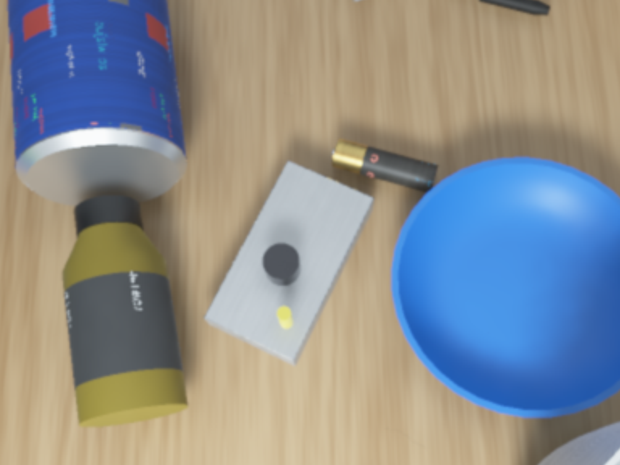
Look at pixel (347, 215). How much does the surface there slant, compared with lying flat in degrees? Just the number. 0
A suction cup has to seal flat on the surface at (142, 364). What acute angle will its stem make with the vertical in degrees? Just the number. 30
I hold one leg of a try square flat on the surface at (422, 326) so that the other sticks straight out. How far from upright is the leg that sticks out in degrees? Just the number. 45
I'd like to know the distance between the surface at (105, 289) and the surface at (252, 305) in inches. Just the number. 2.6
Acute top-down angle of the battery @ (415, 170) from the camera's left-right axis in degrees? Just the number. 18
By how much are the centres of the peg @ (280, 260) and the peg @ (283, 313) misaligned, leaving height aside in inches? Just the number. 1.0
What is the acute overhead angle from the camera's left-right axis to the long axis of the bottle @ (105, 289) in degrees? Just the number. 79
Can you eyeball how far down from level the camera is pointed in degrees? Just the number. 71
